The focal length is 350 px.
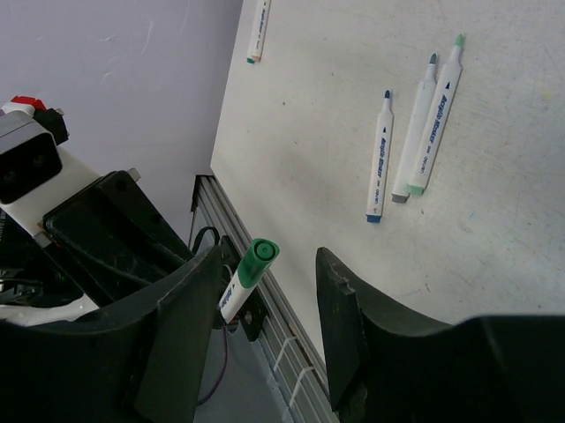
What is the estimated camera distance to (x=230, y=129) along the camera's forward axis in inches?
25.07

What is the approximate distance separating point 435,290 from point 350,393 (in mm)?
199

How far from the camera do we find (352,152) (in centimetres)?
33.5

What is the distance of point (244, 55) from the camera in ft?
1.928

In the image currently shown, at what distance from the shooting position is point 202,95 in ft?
2.318

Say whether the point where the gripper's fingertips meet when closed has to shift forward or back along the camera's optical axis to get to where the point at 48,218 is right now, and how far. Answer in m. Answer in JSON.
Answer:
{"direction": "forward", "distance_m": 0.057}

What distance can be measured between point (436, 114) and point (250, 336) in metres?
0.404

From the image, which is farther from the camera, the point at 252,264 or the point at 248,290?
the point at 248,290

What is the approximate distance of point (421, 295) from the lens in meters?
0.261

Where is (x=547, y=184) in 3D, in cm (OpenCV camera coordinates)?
(14.7, -1.8, 19.0)

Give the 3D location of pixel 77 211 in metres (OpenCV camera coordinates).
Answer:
(-0.128, -0.003, 0.214)

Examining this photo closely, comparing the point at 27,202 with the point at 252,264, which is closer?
the point at 252,264

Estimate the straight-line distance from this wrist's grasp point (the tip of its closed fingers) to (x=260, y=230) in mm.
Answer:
367

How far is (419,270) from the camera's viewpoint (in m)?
0.264

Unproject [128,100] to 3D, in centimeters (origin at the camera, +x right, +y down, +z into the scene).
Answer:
(-29.4, -22.3, 65.4)

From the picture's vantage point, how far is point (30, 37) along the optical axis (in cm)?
55.0

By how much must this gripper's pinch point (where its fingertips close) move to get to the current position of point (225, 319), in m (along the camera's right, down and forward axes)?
(-0.029, 0.047, 0.062)

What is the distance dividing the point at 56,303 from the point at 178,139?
1.584 ft

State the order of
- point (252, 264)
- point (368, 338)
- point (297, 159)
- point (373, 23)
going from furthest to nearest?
point (297, 159) → point (373, 23) → point (252, 264) → point (368, 338)

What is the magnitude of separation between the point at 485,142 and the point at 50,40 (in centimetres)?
66.1

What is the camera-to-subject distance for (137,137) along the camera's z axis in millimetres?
696

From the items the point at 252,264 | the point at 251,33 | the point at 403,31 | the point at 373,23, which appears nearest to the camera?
the point at 252,264

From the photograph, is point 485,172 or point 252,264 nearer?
point 252,264

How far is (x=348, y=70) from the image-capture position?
1.128ft

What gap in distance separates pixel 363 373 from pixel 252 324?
1.537ft

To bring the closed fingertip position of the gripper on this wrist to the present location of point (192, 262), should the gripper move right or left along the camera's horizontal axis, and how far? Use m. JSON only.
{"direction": "left", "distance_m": 0.026}

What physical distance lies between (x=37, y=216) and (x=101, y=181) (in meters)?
0.043
